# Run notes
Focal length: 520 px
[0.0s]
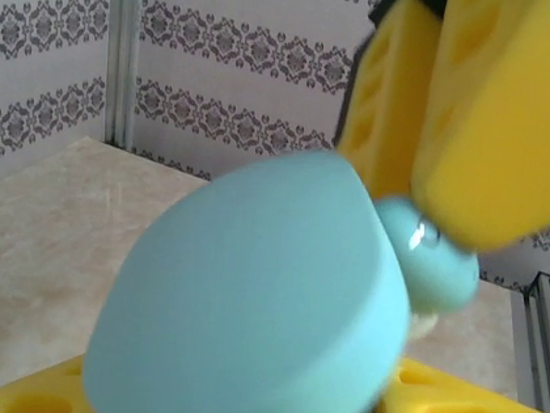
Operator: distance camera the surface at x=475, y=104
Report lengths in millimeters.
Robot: 72
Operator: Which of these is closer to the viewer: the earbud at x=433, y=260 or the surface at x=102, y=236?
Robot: earbud at x=433, y=260
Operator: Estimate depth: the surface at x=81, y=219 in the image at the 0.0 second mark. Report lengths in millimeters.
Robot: 668
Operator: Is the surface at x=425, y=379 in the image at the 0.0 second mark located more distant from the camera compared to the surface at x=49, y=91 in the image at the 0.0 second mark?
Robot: no
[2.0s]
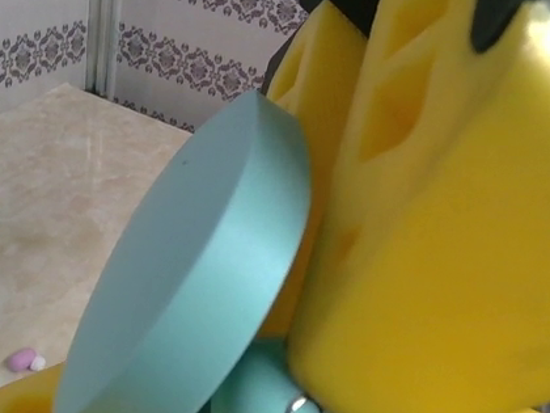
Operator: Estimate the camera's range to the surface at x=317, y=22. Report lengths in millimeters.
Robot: 88
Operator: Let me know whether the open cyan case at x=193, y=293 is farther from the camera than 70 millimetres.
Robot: no
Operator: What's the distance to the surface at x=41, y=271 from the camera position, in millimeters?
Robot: 492
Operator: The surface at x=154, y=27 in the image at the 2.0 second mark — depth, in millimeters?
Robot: 820
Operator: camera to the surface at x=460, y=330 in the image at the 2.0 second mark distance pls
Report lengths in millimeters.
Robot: 47
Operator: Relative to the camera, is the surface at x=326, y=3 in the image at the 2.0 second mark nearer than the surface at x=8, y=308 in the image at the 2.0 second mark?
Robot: yes
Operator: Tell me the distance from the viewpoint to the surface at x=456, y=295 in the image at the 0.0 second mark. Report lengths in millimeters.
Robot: 78
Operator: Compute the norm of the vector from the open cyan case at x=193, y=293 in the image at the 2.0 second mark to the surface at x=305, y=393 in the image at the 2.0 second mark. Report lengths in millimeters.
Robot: 19
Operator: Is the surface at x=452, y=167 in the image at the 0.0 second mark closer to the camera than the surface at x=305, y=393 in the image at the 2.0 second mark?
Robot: no
